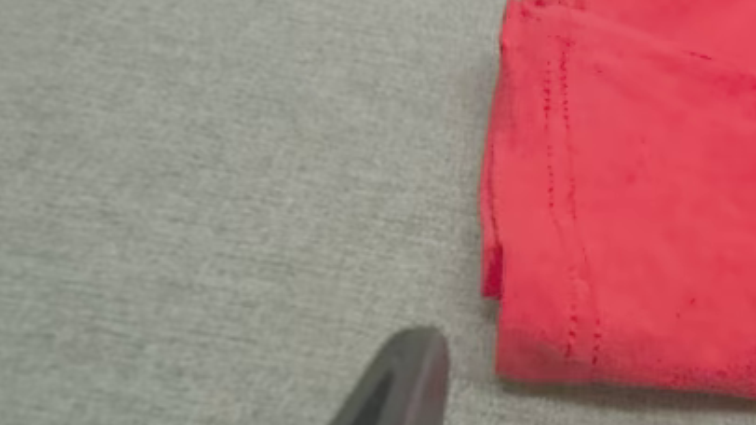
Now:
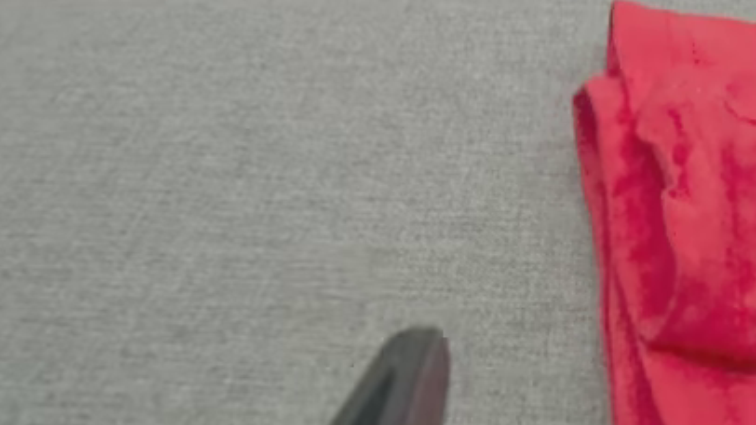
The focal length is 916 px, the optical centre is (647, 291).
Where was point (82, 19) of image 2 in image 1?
out of view
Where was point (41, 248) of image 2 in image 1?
out of view
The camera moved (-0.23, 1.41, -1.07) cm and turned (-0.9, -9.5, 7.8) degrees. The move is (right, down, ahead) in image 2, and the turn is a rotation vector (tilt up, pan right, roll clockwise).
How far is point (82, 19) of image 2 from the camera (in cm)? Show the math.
Same point in image 1: out of view, so can't triangulate
Depth ≈ 26.9 cm
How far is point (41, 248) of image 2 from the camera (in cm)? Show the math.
Same point in image 1: out of view, so can't triangulate
Depth ≈ 19.1 cm
